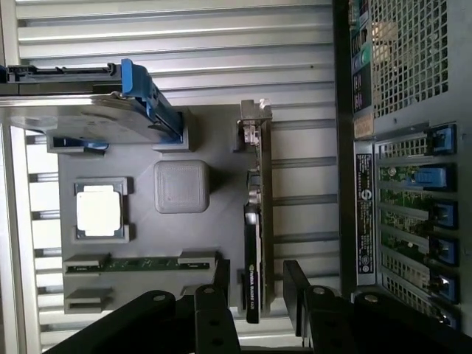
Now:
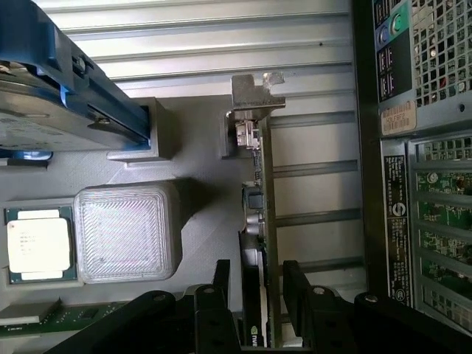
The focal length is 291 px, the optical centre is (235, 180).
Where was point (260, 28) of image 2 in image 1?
[265, 54]
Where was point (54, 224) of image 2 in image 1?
[109, 196]
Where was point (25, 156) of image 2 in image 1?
[88, 146]
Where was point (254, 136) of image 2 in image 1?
[255, 136]
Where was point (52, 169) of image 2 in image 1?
[108, 156]
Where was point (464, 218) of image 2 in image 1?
[416, 203]
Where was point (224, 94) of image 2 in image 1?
[236, 103]
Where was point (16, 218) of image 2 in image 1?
[82, 191]
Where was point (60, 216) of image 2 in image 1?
[113, 190]
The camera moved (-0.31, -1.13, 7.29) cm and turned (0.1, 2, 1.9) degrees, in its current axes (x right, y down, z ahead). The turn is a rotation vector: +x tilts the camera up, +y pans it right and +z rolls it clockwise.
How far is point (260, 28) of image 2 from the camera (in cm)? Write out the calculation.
Same point in image 1: (265, 54)
Lens distortion: small
Without the rotation = (265, 54) rotated by (-0.1, -2, -1.9) degrees = (251, 54)
Parallax in y = 54 − 28 = 26 px
Pixels from centre = 54 − 180 = -126 px
Depth = (focal length × move down − pixels from centre × move ahead) / parallax = (291 × (-1.13) − (-126) × 7.29) / 26 = (-328.83 − (-918.54)) / 26 = 589.71 / 26 = 22.7 cm
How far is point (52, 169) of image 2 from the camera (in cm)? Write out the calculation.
Same point in image 1: (108, 156)
Lens distortion: small
Without the rotation = (108, 156) rotated by (-0.1, -2, -1.9) degrees = (95, 161)
Parallax in x = 95 − 52 = 43 px
Pixels from centre = 95 − 235 = -140 px
Depth = (focal length × move right − pixels from centre × move ahead) / parallax = (291 × (-0.31) − (-140) × 7.29) / 43 = (-90.21 − (-1020.6)) / 43 = 930.39 / 43 = 21.6 cm
